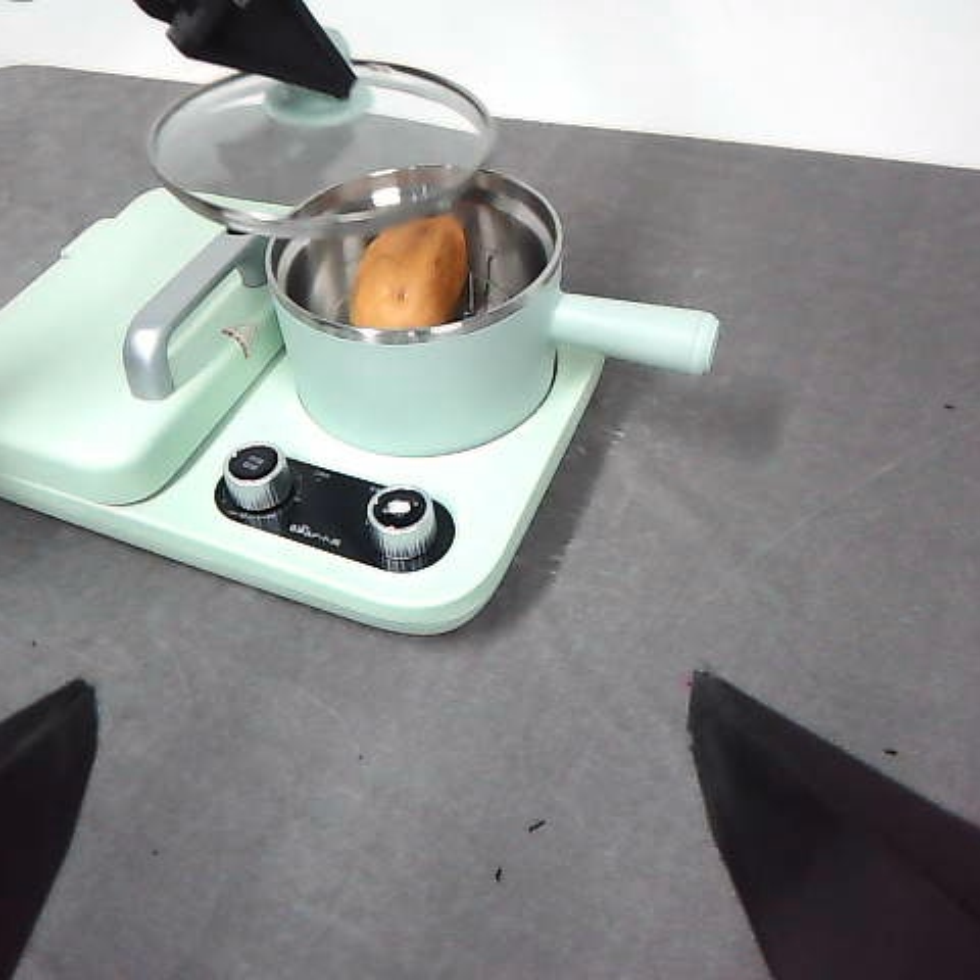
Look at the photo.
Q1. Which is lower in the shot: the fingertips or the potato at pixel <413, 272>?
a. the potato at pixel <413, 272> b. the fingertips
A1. b.

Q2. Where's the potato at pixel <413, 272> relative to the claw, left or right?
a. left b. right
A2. b.

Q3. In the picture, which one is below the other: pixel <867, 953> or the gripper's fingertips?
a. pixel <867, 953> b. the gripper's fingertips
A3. a.

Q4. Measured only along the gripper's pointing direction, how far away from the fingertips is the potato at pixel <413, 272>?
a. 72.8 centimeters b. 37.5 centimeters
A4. b.

